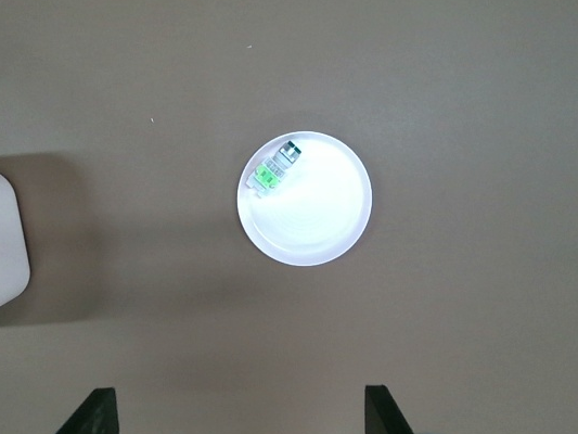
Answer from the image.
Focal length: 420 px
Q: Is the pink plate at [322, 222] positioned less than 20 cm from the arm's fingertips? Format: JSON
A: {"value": false}
